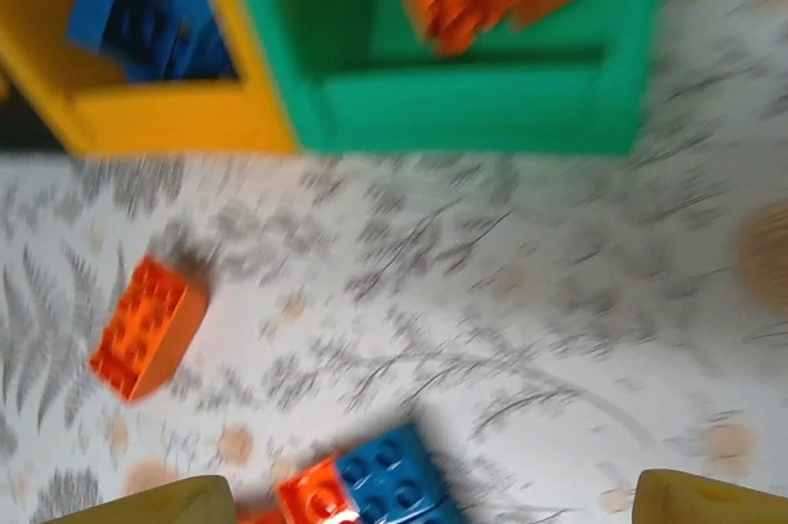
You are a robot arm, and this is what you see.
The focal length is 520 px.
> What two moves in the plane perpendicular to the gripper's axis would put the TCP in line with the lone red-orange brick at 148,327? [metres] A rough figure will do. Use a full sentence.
The gripper should go 0.13 m to the left and 0.04 m down.
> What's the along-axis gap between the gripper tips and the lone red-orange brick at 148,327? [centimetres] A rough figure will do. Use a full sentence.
The gripper's remaining advance to be level with the lone red-orange brick at 148,327 is 14 cm.
